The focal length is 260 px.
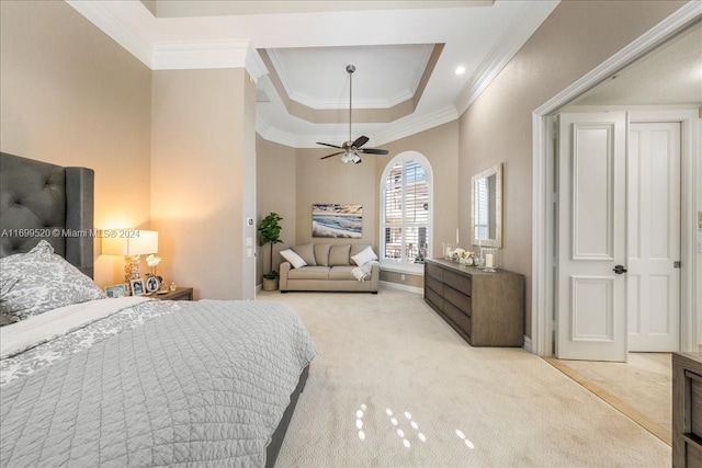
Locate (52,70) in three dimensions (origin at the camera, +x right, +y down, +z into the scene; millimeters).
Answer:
(-2258, -1235, 1987)

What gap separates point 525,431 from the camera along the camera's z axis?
5.20ft

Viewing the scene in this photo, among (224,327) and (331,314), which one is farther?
(331,314)

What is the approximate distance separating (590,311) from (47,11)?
5.07 meters

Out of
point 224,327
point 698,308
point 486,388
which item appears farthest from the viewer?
point 698,308

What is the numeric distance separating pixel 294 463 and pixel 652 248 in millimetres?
3649

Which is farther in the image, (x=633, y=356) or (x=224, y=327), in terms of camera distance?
(x=633, y=356)

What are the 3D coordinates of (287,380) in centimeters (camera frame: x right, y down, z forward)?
(-33, 77, 137)

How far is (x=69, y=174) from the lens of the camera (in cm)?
202

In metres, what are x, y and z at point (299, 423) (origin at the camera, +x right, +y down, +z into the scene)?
(-0.32, 1.18, 1.64)

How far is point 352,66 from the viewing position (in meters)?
3.93

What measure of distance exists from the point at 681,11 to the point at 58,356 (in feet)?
10.9

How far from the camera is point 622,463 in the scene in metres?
1.39

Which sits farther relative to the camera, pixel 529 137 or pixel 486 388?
pixel 529 137

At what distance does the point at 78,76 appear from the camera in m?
2.16

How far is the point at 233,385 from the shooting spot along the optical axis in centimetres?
98

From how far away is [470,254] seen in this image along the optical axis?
3490 millimetres

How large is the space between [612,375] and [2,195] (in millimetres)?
4656

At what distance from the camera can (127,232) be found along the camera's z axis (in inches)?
92.4

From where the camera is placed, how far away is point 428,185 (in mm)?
5031

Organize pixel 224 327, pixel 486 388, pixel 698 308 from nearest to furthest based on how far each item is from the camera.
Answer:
pixel 224 327
pixel 486 388
pixel 698 308

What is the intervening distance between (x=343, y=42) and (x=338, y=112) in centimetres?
229

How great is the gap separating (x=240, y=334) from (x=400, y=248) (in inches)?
179
